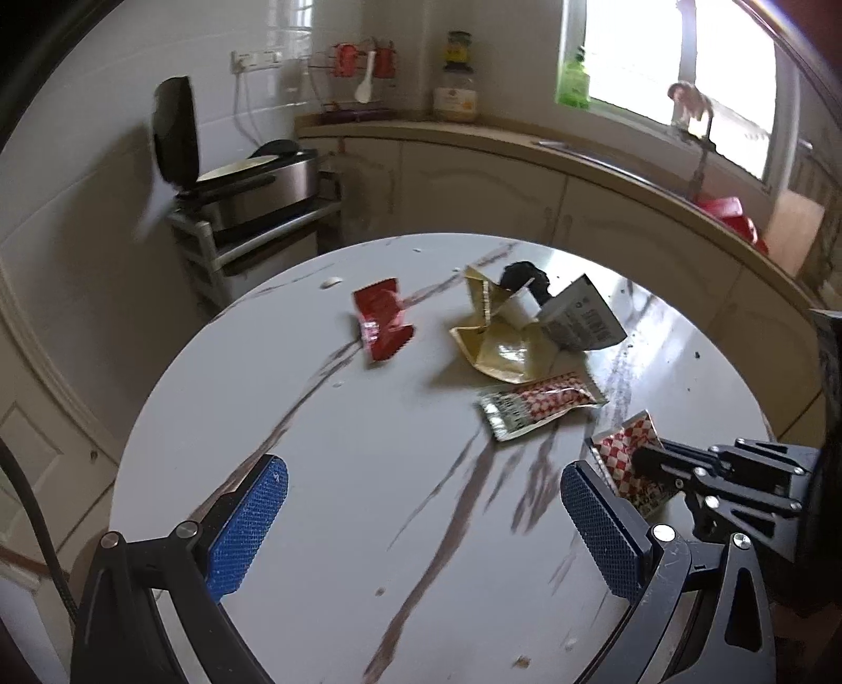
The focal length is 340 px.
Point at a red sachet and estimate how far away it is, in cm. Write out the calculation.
Location: (382, 327)
Opposite edges: (360, 328), (403, 313)
Apparent size = sqrt((403 - 360)^2 + (328 - 313)^2) = 46 px
True size: about 3.6 cm
Distance from the camera = focal length * true size / apparent size = 340 * 3.6 / 46 = 26.6 cm
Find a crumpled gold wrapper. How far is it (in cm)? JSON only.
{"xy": [500, 342], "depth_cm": 25.7}
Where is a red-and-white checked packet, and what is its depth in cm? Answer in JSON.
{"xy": [537, 408], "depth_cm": 21.6}
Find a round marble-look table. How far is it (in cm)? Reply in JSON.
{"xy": [369, 526], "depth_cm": 16.3}
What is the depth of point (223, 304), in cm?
71.7
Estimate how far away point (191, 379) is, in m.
0.224
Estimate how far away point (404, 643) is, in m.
0.120
